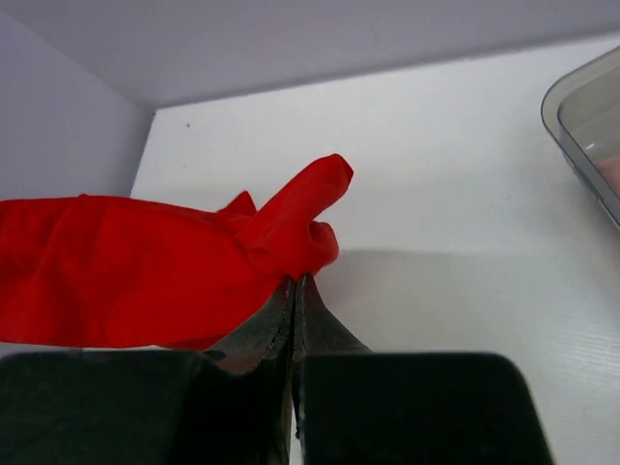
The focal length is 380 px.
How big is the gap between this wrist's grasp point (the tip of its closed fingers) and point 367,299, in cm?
32.0

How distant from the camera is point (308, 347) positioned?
0.265 ft

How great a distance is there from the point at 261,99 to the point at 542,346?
21.06 inches

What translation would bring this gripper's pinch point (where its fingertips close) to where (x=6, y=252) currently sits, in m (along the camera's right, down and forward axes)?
(-0.188, -0.008, 0.090)

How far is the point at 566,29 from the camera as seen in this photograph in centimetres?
43.5

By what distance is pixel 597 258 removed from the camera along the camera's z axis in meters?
0.367

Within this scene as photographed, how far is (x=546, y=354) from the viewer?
0.362m

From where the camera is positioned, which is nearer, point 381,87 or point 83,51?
point 381,87

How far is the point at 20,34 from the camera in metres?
0.601

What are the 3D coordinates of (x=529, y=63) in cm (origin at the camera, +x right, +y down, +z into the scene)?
(26.2, -20.7, 45.7)

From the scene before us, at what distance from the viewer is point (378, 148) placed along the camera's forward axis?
1.684ft

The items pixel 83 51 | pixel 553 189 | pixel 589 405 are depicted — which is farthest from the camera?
pixel 83 51

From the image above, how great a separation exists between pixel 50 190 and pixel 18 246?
0.492 meters

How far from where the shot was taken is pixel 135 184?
28.62 inches

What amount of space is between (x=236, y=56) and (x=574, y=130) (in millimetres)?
461

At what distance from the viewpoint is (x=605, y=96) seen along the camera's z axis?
1.159 feet

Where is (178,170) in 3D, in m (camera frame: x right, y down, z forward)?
(-0.237, -0.115, 0.681)

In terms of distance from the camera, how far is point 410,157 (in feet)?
1.602

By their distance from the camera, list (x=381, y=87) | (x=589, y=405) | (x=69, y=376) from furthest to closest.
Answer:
(x=381, y=87) > (x=589, y=405) > (x=69, y=376)

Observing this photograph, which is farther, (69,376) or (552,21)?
(552,21)

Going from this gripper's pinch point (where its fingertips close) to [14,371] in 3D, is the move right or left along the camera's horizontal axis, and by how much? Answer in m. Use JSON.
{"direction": "left", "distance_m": 0.021}

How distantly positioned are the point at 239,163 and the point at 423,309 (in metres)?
0.368

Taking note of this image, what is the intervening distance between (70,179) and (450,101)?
0.642 metres

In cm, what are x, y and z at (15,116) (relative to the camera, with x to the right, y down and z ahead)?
(-46.8, -18.8, 59.8)

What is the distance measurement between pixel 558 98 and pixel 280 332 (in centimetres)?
37.5

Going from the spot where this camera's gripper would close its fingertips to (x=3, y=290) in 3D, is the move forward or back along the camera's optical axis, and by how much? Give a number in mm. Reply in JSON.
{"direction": "forward", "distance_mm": 86}

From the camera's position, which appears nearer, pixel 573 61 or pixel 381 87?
pixel 573 61
